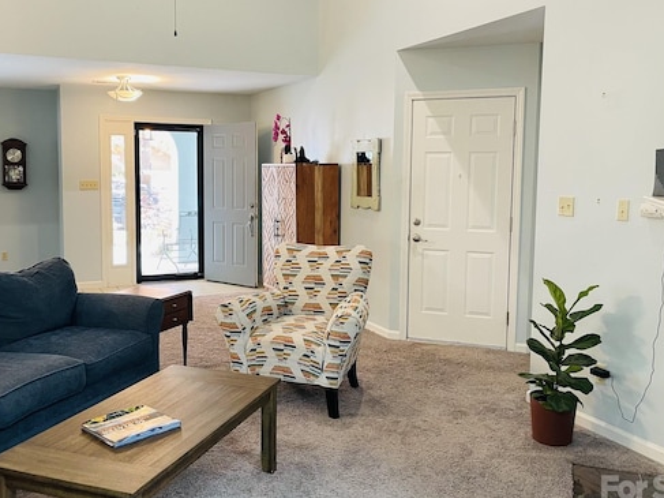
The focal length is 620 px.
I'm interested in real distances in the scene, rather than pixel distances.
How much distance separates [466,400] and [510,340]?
4.10 feet

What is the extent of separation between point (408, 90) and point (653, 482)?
10.6 ft

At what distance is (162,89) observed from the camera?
23.5 ft

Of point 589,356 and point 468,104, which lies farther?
point 468,104

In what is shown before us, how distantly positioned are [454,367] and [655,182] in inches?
77.6

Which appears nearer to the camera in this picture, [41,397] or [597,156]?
[41,397]

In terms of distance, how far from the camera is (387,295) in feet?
17.2

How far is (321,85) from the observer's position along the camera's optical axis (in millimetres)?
6139

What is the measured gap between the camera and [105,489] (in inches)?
72.6

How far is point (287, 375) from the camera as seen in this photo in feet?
11.5

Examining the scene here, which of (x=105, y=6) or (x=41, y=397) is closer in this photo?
(x=41, y=397)

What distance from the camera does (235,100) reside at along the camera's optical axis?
773 centimetres

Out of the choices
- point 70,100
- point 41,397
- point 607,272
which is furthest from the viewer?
point 70,100

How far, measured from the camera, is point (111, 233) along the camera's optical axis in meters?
7.20

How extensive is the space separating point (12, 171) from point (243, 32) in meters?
3.27

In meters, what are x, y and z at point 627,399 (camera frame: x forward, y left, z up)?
(3.24, -1.50, -0.76)

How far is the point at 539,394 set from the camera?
3.25 metres

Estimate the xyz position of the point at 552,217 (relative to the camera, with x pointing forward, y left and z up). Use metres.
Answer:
(3.56, -1.25, 0.18)

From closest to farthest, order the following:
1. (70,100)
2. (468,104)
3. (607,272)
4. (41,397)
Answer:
(41,397), (607,272), (468,104), (70,100)

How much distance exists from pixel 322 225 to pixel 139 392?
341 cm

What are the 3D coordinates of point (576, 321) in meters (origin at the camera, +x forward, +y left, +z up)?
(3.18, -1.22, -0.36)

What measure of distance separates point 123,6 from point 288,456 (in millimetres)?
4182

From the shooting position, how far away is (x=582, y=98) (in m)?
3.35
